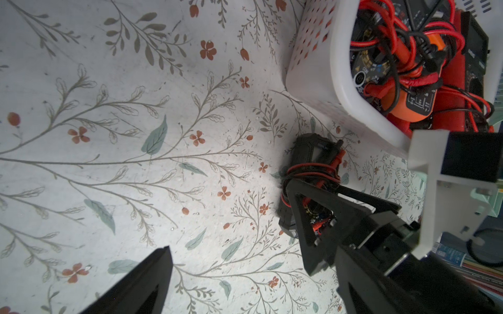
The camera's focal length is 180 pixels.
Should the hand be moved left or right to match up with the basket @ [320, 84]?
Confirmed: right.
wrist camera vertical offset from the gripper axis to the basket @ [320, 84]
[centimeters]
Move 7 centimeters up.
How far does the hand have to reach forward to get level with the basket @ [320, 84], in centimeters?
Roughly 9 centimeters.
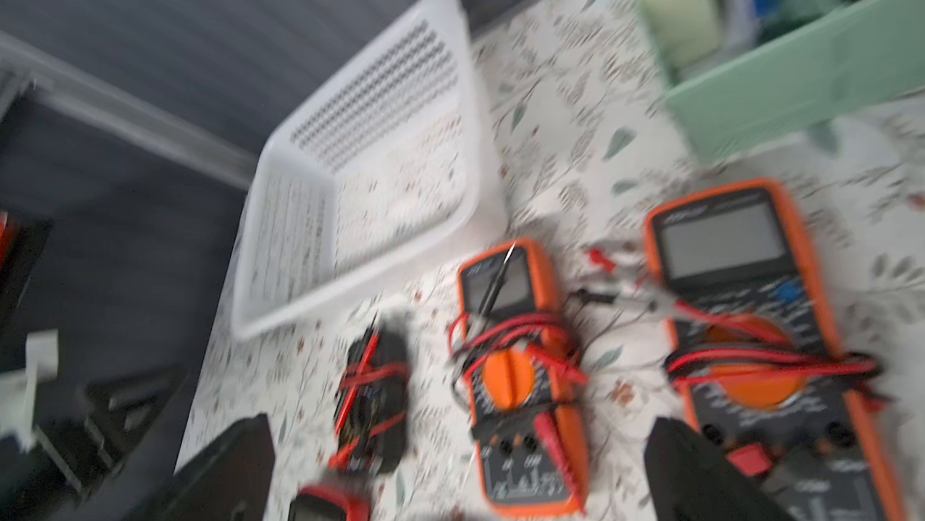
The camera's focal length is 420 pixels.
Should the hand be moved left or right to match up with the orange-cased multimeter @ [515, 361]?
Confirmed: right.
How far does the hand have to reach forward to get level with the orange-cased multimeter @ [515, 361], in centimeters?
Roughly 17 centimeters.
